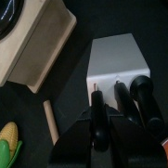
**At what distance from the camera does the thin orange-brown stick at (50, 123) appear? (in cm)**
I'd estimate 30.1 centimeters.

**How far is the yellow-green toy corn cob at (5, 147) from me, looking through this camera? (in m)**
Approximately 0.290 meters.

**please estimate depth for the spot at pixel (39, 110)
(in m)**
0.329 meters from the camera.

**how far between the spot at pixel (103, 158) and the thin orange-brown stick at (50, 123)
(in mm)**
The distance is about 121 millimeters.

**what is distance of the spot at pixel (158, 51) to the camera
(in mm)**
Approximately 291 millimeters.

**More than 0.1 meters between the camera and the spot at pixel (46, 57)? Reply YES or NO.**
YES

